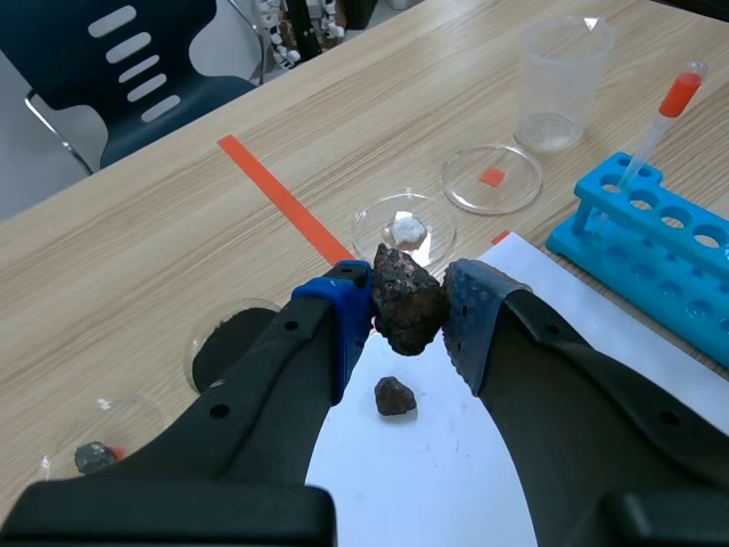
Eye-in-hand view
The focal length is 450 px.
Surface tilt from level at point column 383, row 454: 1°
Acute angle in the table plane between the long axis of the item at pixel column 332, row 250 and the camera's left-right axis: 53°
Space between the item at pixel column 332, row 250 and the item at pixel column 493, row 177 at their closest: 14.5 cm
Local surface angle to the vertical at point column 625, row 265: 89°
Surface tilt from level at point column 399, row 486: 0°
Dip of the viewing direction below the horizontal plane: 53°
